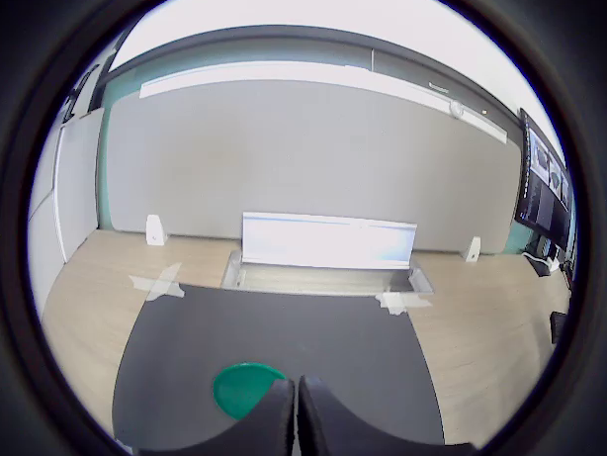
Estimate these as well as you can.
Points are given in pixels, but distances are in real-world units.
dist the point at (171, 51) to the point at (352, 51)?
351 mm

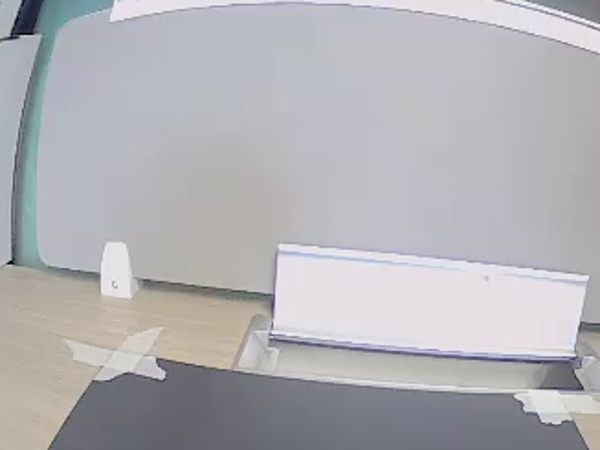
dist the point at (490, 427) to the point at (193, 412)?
221 mm

